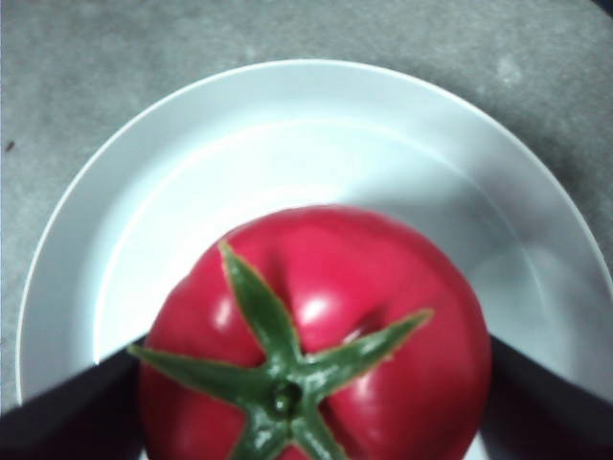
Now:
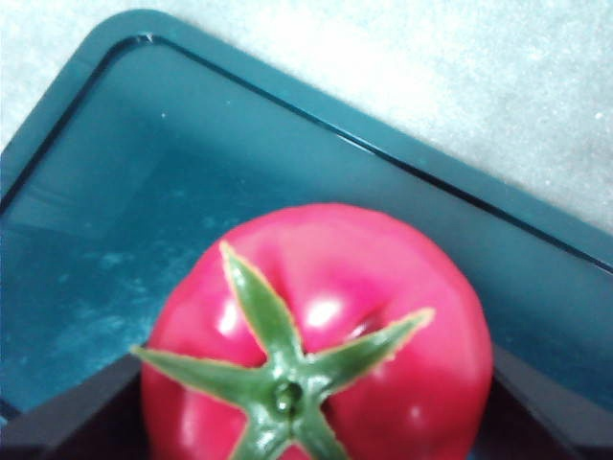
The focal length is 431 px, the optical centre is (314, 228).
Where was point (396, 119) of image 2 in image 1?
out of view
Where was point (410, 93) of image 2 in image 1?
out of view
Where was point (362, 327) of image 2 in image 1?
moved
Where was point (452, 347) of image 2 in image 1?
moved
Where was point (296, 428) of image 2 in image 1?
moved
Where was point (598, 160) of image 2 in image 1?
out of view
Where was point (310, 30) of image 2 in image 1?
out of view
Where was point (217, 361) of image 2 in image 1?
moved
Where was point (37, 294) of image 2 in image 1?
out of view
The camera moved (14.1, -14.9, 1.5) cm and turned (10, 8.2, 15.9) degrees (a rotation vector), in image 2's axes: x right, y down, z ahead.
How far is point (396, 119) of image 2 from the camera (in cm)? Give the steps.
Same point in image 1: out of view, so can't triangulate
Estimated depth ≈ 15.8 cm
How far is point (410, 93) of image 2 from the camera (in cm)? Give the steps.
Same point in image 1: out of view, so can't triangulate
Estimated depth ≈ 16.0 cm
